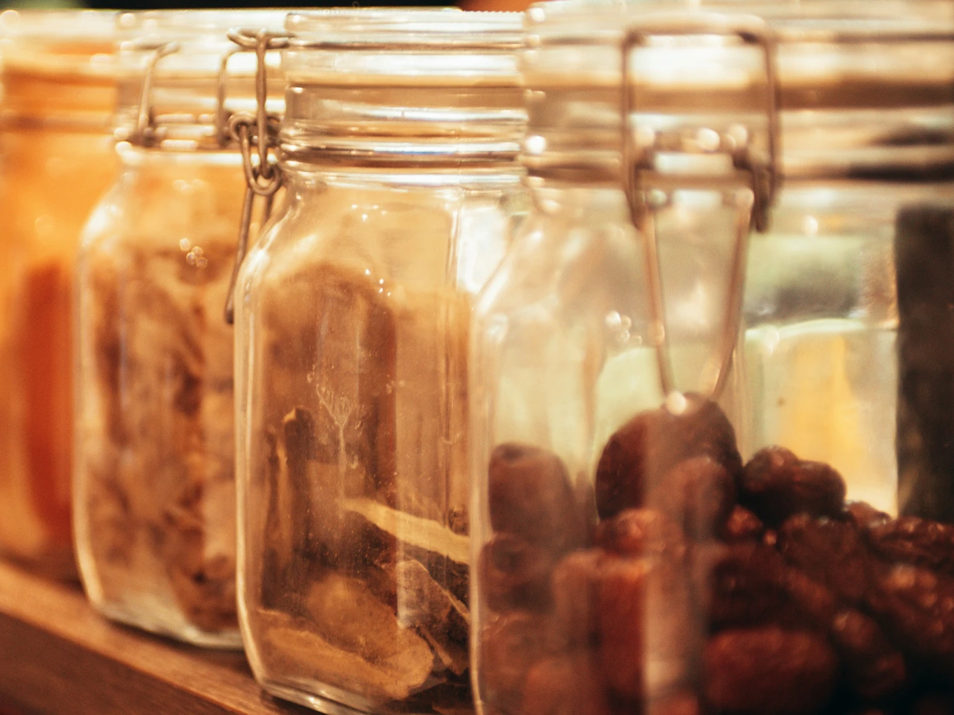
- the glass jar at (733,432) depth from viewpoint: 543 millimetres.
- the dried fruit in jar at (661,452) depth from viewpoint: 530 millimetres.
- the metal wire bail clasp at (702,141) depth from viewpoint: 534 millimetres.
- the jar lid at (745,88) depth from viewpoint: 531 millimetres.
- the surface at (745,565) depth from viewpoint: 521 millimetres.
- the surface at (790,249) depth from viewpoint: 547 millimetres.
